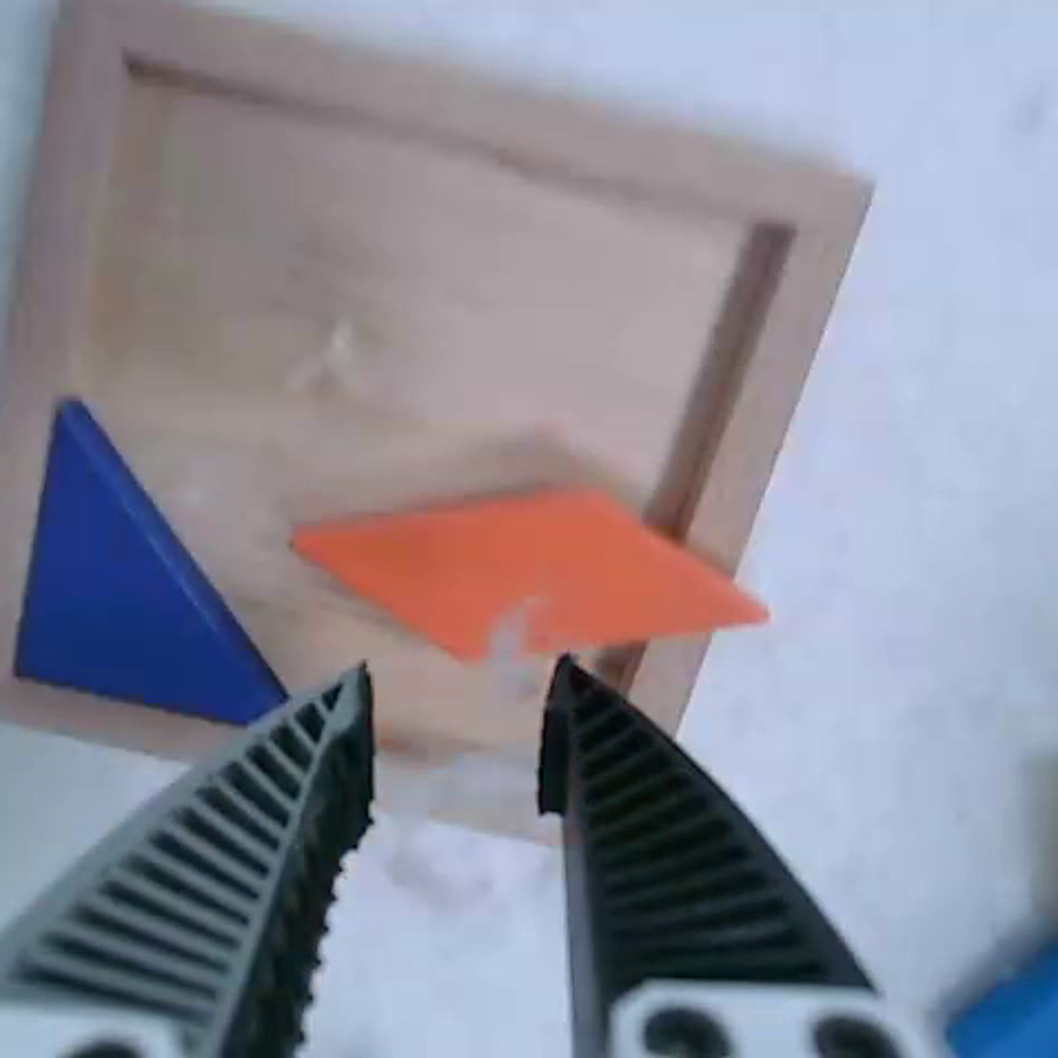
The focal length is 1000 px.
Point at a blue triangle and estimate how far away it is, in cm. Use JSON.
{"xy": [116, 573], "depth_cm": 16.4}
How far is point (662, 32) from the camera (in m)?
0.15
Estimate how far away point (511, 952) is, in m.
0.19
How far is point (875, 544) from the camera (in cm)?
16.8
